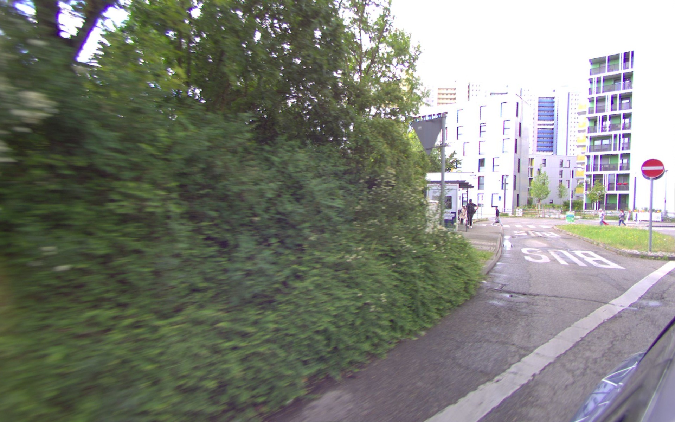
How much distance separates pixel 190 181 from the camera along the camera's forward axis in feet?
11.0

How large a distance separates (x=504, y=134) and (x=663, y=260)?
50.0 m

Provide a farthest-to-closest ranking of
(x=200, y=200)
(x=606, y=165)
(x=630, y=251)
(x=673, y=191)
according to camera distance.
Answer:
(x=606, y=165) → (x=673, y=191) → (x=630, y=251) → (x=200, y=200)

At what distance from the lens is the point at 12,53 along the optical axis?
6.98ft

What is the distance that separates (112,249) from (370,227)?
10.5ft

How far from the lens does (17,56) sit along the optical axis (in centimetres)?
207

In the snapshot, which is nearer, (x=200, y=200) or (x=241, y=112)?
(x=200, y=200)

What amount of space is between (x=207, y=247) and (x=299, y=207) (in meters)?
1.50

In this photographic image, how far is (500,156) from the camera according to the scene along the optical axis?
55.7 meters

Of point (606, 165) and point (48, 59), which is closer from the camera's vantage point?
point (48, 59)

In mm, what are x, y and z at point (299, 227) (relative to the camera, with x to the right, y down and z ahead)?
(-370, 213, 3877)

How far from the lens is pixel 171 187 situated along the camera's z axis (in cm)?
346

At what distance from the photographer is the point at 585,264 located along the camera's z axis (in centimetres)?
920

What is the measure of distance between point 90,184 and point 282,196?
7.02ft

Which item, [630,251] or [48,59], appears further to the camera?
[630,251]

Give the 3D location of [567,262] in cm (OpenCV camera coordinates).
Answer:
(634, 145, 942)

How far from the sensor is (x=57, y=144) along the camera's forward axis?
8.10 ft

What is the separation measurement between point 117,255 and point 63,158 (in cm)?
74

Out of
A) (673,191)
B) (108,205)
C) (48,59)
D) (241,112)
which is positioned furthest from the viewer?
(673,191)

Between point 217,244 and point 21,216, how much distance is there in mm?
1454

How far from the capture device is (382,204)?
4.98 meters

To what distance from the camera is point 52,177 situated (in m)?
2.56

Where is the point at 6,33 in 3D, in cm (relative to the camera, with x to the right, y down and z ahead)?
(-168, -86, 180)
